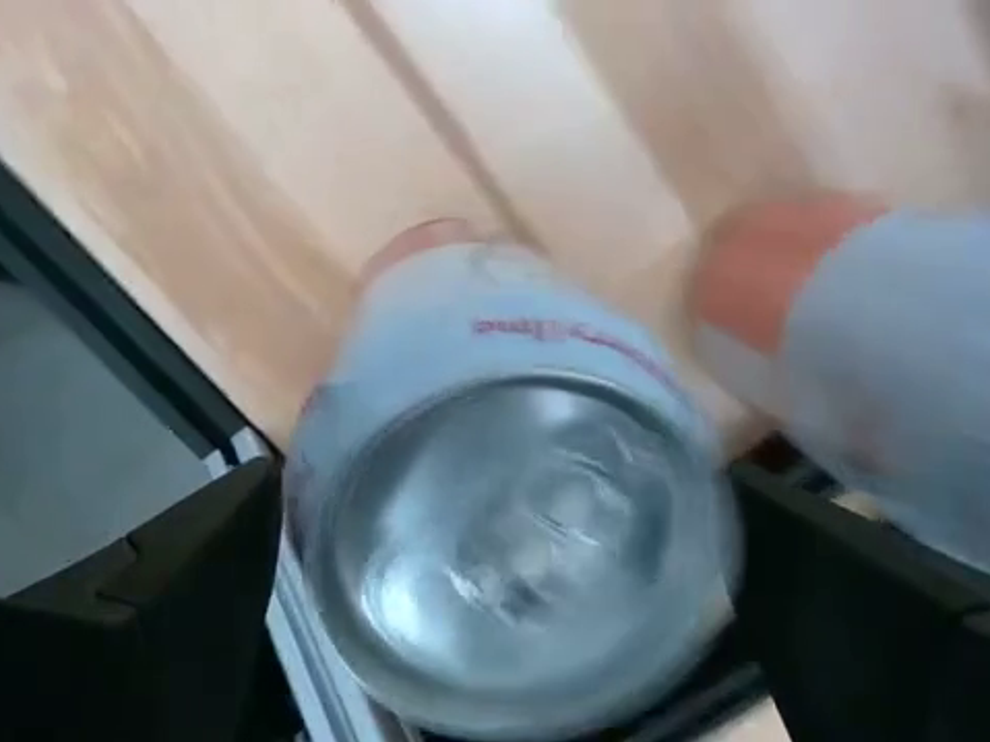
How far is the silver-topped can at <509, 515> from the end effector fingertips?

about 21 mm

